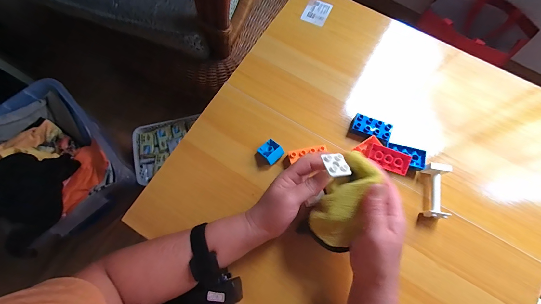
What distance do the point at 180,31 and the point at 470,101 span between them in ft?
4.71

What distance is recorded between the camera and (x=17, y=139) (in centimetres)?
73.9

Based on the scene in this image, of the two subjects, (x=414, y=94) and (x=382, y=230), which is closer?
(x=382, y=230)

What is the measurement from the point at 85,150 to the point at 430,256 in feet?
2.84

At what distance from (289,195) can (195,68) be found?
520mm

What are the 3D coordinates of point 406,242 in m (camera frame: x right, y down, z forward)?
(0.213, 0.141, 0.401)

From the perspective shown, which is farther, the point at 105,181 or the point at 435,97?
the point at 435,97

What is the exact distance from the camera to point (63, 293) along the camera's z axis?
0.853ft

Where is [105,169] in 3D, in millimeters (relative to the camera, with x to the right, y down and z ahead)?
(-434, 47, 674)

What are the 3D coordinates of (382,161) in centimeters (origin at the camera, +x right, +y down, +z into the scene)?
(17.3, 1.5, 39.5)

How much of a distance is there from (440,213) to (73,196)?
82.1cm

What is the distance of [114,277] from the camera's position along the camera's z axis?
326 mm

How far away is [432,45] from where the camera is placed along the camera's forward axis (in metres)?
1.44

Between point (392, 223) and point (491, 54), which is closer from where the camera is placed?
point (392, 223)

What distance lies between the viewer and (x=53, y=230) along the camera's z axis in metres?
0.65

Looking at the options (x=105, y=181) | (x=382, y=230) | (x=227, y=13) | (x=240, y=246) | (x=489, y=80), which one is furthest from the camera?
(x=489, y=80)

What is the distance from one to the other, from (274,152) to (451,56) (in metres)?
1.46

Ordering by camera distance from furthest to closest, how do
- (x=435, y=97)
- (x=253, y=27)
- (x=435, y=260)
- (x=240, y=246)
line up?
(x=435, y=97)
(x=253, y=27)
(x=435, y=260)
(x=240, y=246)

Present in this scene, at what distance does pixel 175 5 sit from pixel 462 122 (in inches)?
58.08

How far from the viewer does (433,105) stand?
59.51 inches

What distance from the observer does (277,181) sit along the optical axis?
0.34 metres

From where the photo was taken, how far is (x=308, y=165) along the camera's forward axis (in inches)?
13.25

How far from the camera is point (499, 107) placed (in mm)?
1202
